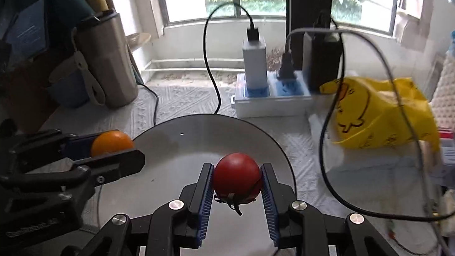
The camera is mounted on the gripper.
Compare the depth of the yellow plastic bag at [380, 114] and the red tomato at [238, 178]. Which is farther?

yellow plastic bag

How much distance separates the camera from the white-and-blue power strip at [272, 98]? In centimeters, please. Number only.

22.7

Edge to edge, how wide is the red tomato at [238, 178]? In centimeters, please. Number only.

3.1

